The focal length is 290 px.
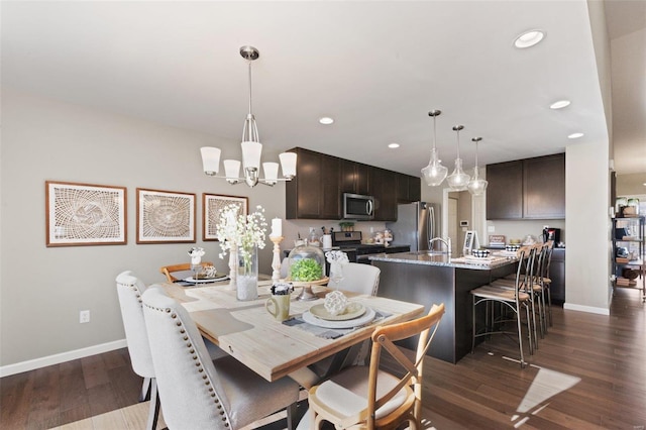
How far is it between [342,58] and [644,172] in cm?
1119

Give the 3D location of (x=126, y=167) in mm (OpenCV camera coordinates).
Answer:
(-2037, -497, 3053)

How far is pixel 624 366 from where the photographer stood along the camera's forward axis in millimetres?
2504

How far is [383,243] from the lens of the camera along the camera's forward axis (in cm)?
580

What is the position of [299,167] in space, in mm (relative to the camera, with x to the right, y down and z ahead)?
(-340, -687, 4219)

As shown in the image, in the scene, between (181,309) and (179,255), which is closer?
(181,309)

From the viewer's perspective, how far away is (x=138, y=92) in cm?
250

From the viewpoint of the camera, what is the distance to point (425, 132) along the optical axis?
3.58 meters

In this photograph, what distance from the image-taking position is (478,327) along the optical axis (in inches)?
119

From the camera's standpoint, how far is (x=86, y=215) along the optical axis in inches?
111

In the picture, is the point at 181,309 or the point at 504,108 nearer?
the point at 181,309

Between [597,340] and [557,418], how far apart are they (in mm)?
1829

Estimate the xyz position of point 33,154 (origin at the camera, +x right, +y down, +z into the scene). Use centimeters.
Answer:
(-255, -53, 259)

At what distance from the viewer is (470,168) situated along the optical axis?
586 cm

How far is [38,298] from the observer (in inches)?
103

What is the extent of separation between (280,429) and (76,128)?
3146 mm

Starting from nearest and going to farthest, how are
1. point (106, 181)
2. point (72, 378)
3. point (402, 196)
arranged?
point (72, 378) → point (106, 181) → point (402, 196)

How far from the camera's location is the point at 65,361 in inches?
106

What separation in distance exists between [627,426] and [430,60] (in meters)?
2.59

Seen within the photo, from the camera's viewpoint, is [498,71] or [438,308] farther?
[498,71]

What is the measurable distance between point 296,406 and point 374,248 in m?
3.84

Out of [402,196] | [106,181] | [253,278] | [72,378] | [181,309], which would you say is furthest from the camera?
[402,196]

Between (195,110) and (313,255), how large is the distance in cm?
202
